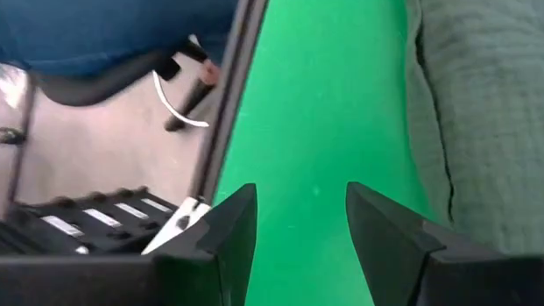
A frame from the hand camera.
nearer item, the spot at (151, 276) vs the spot at (353, 293)	The spot at (151, 276)
spatial distance the spot at (301, 53) to the spot at (104, 153)	135.1 cm
the spot at (151, 276) to the spot at (315, 228) dist	15.6 cm
the spot at (109, 236)-the spot at (315, 228) closer to camera	The spot at (315, 228)
viewer distance to the spot at (301, 53)	18.7 cm
